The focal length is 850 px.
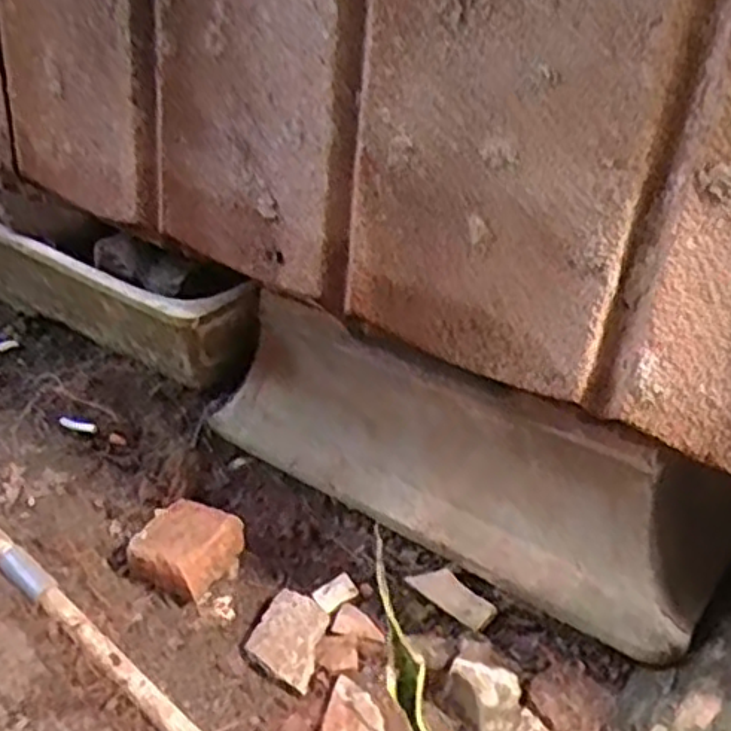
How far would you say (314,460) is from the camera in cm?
92.2

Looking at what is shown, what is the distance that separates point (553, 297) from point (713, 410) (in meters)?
0.11

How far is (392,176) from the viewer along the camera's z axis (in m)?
0.55

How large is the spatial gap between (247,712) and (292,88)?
0.51 m

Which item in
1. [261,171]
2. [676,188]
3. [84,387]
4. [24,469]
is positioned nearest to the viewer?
[676,188]

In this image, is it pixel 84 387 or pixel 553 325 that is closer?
pixel 553 325

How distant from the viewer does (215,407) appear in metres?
1.00

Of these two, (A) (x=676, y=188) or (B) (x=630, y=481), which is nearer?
(A) (x=676, y=188)

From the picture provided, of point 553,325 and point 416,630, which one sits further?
point 416,630

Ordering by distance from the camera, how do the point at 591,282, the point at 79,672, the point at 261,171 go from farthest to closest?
1. the point at 79,672
2. the point at 261,171
3. the point at 591,282

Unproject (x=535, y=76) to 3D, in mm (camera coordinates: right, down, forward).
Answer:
(93, -158, 469)

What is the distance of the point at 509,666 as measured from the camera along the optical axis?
726 mm

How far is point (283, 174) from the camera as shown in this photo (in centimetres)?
62.4

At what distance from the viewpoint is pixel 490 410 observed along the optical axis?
0.74 m

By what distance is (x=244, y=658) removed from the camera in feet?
2.49

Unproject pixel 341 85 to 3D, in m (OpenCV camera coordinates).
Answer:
(-0.015, -0.180, 0.549)

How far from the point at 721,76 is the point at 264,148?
1.069 feet

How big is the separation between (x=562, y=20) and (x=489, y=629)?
53.5 centimetres

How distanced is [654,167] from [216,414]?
2.120ft

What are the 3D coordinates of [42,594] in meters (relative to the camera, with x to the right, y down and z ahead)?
(-0.317, 0.225, 0.827)

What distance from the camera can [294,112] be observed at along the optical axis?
0.59m

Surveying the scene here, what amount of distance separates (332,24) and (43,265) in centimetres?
65.6

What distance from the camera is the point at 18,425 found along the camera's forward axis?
1043 mm
